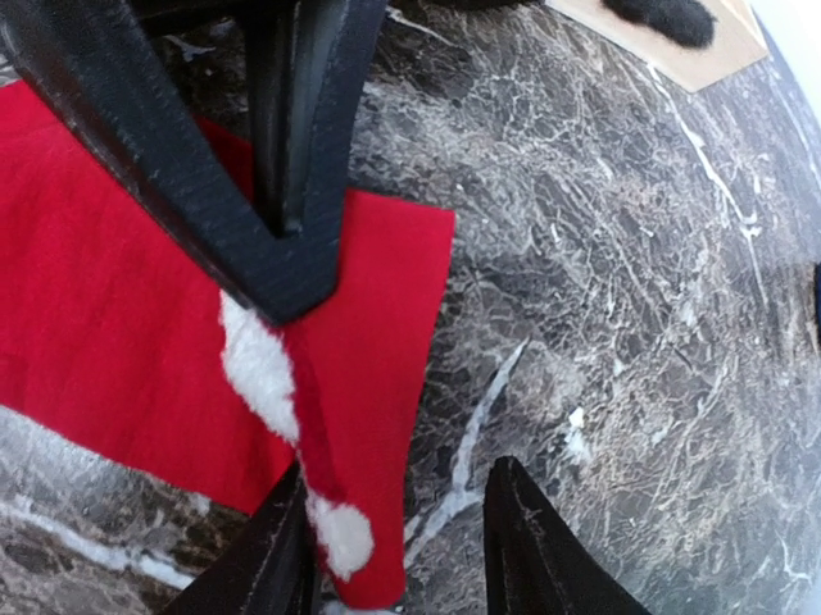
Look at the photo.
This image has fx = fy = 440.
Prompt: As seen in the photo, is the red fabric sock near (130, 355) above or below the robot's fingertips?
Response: Above.

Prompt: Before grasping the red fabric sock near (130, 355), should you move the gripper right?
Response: No.

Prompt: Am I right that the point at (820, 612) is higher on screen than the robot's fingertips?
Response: No.

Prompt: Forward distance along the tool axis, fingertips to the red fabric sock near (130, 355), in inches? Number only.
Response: 0.5

